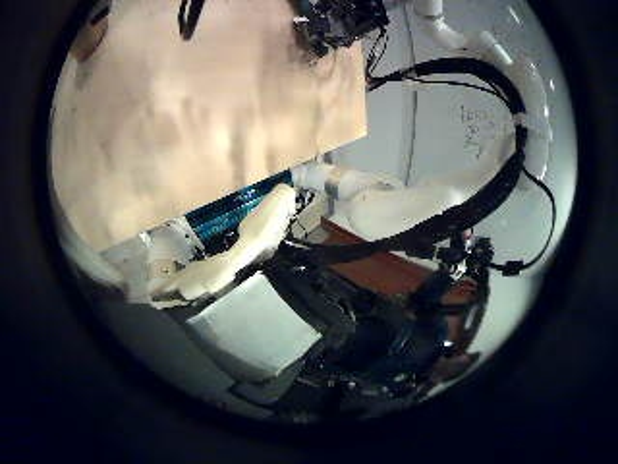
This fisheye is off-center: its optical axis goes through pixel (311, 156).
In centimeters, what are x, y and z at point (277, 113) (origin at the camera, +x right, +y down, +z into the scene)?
(-8.3, -10.7, 34.4)

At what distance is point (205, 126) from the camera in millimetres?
238

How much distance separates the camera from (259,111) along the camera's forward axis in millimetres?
312

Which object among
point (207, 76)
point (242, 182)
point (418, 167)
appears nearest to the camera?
point (207, 76)

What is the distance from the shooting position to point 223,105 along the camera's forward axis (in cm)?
25.3

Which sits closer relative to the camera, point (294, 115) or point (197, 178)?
point (197, 178)

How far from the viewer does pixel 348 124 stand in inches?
22.77

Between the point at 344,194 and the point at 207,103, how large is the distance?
0.362 metres

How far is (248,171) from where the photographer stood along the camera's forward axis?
0.318 m

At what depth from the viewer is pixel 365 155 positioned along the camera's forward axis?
48.80 inches

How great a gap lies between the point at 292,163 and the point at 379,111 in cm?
93.2

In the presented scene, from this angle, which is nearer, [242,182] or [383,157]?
[242,182]

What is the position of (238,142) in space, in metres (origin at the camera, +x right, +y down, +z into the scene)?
(-0.155, -0.031, 0.291)

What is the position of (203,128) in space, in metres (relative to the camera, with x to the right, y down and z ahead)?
(-0.205, -0.054, 0.236)

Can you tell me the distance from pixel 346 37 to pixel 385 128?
2.965 feet

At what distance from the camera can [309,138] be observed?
1.433 ft

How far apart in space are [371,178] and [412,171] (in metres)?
0.931

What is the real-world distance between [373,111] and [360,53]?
22.72 inches

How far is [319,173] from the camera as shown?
1.390 ft

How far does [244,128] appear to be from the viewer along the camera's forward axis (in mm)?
295

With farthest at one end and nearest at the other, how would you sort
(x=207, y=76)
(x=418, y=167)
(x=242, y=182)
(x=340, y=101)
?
(x=418, y=167) → (x=340, y=101) → (x=242, y=182) → (x=207, y=76)

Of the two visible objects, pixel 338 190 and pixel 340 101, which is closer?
pixel 338 190

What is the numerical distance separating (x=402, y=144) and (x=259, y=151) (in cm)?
104.3
